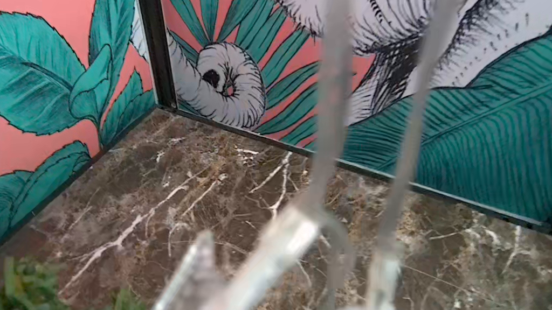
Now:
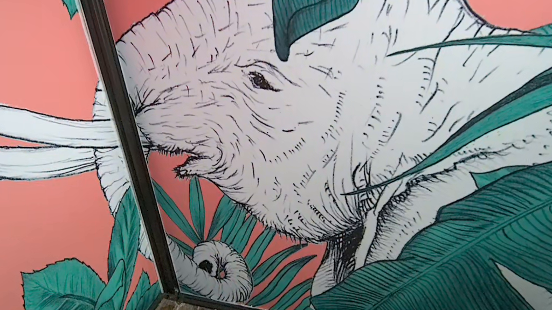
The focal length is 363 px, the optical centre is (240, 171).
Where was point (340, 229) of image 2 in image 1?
[400, 36]
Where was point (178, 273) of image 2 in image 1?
[177, 85]
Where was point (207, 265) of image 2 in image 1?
[213, 77]
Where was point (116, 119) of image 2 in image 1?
out of view
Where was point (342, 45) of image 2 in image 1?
out of view
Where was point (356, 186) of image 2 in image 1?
out of view
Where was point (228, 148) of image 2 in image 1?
out of view
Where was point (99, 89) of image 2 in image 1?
out of view
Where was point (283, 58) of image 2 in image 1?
out of view
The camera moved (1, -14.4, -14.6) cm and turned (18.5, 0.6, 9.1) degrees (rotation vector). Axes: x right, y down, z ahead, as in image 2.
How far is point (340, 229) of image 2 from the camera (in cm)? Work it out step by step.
Same point in image 1: (400, 36)
Lens distortion: small, but non-square pixels can throw off triangulation
Depth: about 69.4 cm
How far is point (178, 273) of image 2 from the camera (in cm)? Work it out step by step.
Same point in image 1: (177, 85)
Lens distortion: small, but non-square pixels can throw off triangulation
Depth: about 94.8 cm
